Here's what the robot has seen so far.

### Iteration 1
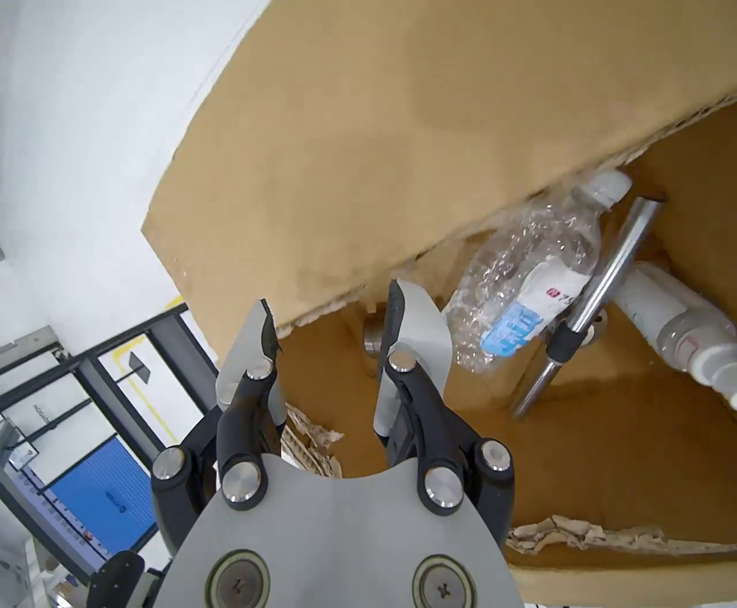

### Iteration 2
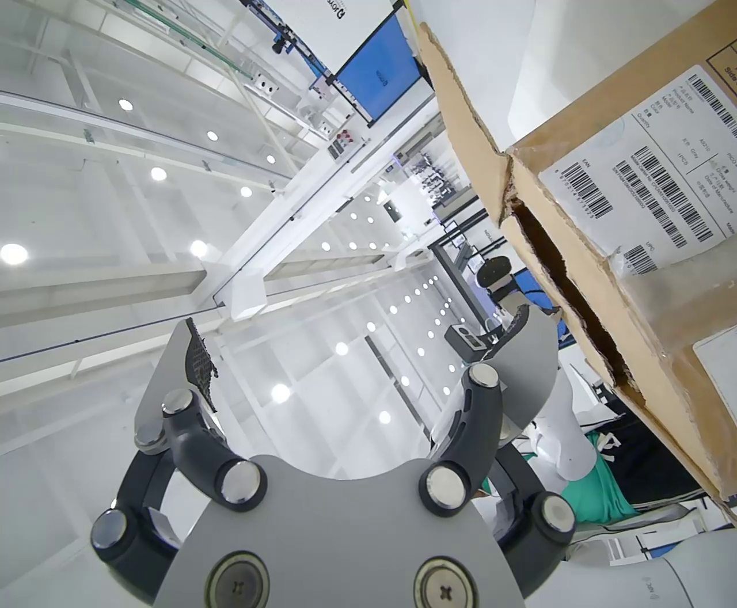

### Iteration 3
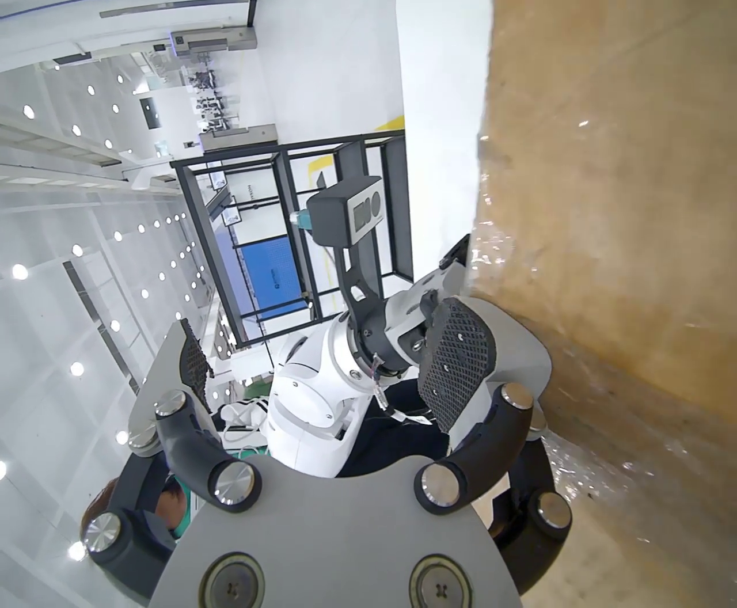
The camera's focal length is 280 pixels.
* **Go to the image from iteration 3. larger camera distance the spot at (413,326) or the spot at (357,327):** The spot at (357,327)
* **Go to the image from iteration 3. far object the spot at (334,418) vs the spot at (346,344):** The spot at (334,418)
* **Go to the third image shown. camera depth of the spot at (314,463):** 29.9 centimetres
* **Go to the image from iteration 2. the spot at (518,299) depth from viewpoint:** 43.6 centimetres
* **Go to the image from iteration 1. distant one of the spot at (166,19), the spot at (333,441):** The spot at (166,19)
